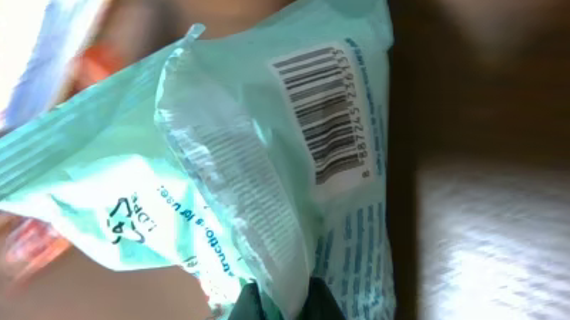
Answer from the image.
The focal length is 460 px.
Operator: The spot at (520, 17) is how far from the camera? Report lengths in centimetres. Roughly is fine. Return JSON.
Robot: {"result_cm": 9}
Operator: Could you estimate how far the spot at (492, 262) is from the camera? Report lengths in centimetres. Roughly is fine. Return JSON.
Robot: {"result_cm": 11}
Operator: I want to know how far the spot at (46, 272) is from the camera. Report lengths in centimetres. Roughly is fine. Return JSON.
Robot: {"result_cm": 23}
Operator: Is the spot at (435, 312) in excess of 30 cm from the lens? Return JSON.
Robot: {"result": false}
